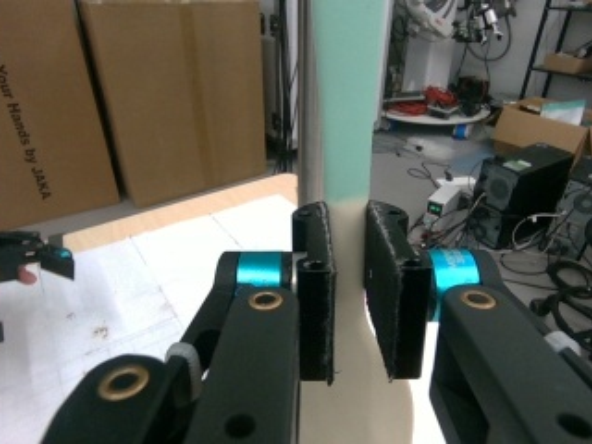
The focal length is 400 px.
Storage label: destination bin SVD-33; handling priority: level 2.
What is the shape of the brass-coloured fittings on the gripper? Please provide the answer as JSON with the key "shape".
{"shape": "round"}
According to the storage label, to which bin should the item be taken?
The item should be taken to bin SVD-33.
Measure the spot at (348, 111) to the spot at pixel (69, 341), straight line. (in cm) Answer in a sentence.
A string stretched from the spot at (348, 111) to the spot at pixel (69, 341) would measure 46.9 cm.
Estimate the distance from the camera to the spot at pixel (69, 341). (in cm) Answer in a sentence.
The photo places the spot at pixel (69, 341) at a depth of 44.7 cm.
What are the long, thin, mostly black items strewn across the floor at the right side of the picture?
They are cables.
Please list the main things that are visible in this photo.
The photo shows a black gripper with blue bands, a mint-green and cream object, brown cardboard boxes, a white work surface, shelving and assorted equipment.
